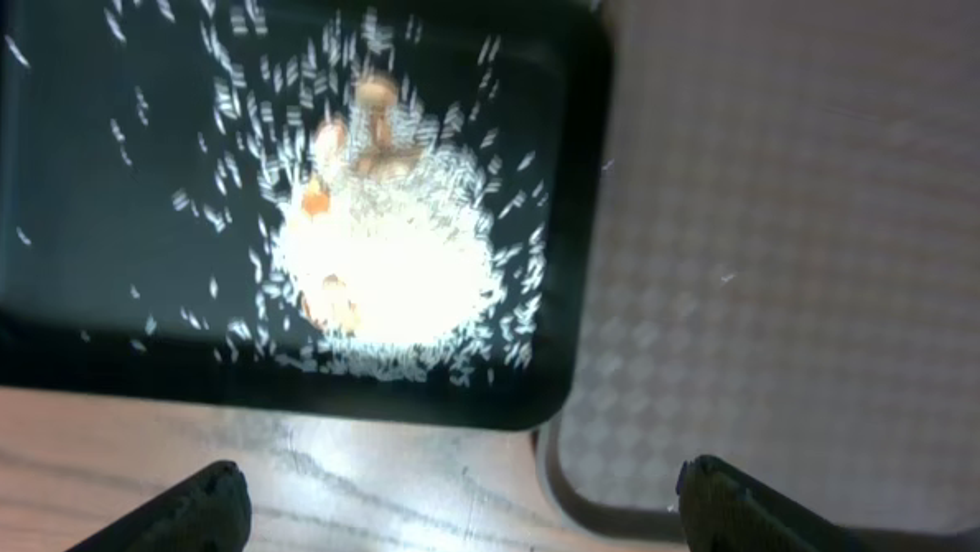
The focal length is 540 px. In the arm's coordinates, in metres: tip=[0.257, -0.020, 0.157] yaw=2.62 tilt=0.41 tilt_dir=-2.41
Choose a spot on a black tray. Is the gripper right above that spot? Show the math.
Black tray: pixel (37, 327)
Spot straight below the gripper: (412, 344)
Error right in the picture: about -0.171 m
Error up in the picture: about 0.009 m
Picture right, in the arm's axes = (cos(yaw), sin(yaw)) = (cos(2.62), sin(2.62)) = (-0.867, 0.498)
Picture up, in the arm's axes = (-sin(yaw), cos(yaw)) = (-0.498, -0.867)
Move = error right * picture right + error up * picture up = -0.171 * (-0.867, 0.498) + 0.009 * (-0.498, -0.867) = (0.144, -0.093) m
Target = tip + move = (0.257, -0.020) + (0.144, -0.093) = (0.401, -0.113) m
Distance to move = sqrt(0.144^2 + (-0.093)^2) = 0.171 m
Lined up (within 0.02 m)? 0.171 >= 0.02, so no
